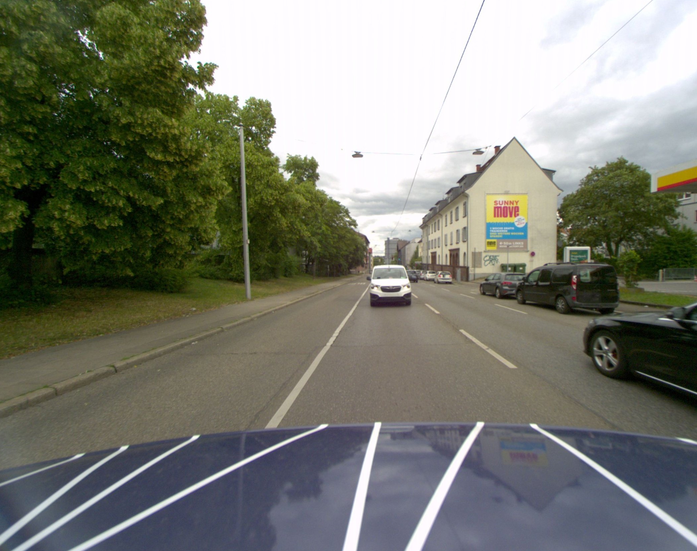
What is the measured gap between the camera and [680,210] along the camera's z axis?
29.2m

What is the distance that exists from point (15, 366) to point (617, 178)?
42.3 metres

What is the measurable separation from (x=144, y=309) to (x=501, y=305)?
13.2 meters

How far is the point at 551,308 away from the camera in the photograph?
11238 mm

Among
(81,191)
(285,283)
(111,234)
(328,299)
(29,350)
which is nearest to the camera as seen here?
(29,350)

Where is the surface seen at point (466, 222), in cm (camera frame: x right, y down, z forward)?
(1478, -650, 3599)

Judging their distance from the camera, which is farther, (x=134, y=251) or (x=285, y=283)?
(x=285, y=283)

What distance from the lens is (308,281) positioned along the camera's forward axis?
32.6 metres

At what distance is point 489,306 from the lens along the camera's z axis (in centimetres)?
1196

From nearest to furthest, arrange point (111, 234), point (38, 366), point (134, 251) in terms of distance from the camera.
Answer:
point (38, 366), point (111, 234), point (134, 251)

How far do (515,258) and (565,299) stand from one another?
27150 millimetres

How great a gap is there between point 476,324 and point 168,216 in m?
8.82

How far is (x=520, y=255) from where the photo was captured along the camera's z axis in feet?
110

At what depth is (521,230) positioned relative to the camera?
109 feet

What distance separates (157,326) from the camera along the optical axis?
30.4 ft

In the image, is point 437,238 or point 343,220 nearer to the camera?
point 343,220

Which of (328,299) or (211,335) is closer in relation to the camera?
(211,335)

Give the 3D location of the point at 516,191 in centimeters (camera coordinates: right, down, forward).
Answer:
(1971, -971, 3322)

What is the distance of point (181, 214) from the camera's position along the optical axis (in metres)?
8.67

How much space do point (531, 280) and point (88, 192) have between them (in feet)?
48.2

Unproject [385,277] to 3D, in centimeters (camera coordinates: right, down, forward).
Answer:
(183, 7, 1396)

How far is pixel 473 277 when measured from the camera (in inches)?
1353

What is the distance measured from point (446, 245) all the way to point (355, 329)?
41727 mm
